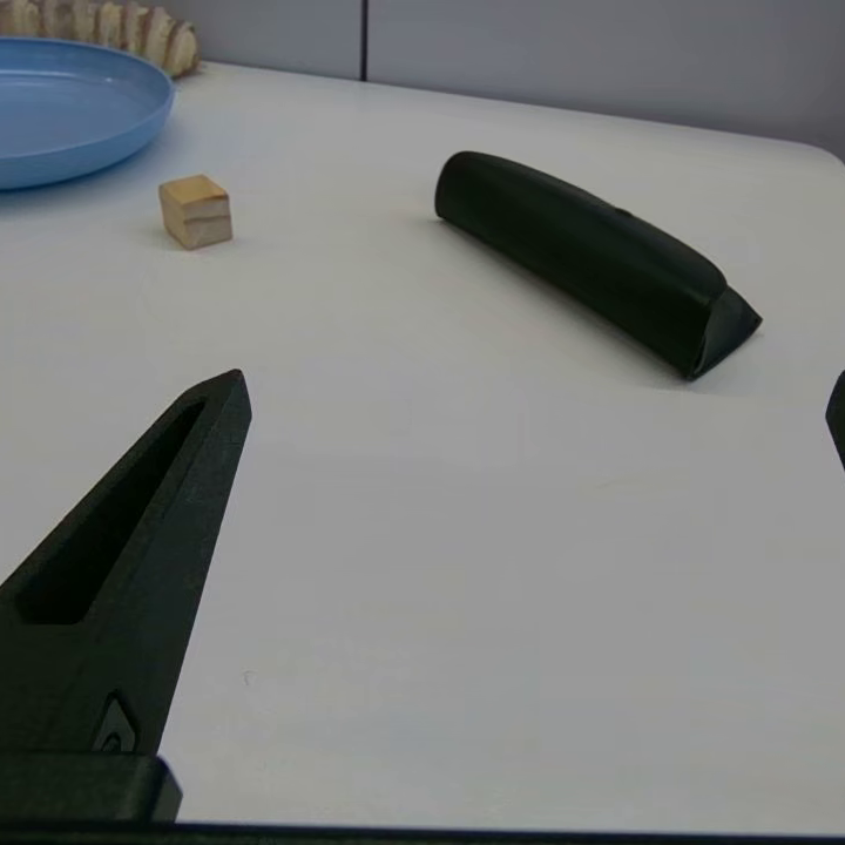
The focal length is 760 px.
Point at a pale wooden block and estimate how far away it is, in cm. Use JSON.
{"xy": [196, 201], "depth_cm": 36.9}
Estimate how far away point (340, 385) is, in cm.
30.7
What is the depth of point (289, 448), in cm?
27.5
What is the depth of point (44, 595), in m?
0.082
